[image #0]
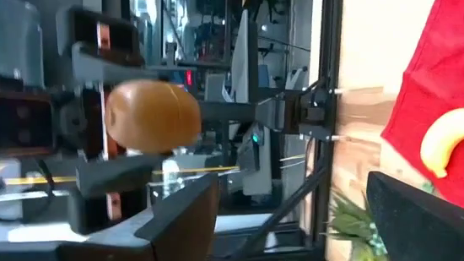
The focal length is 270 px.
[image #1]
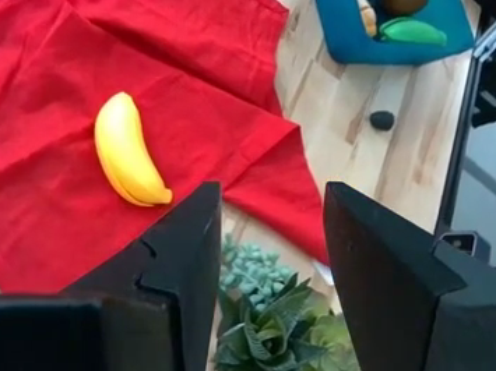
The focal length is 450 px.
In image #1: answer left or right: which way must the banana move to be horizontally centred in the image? right
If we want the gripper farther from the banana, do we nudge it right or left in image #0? left
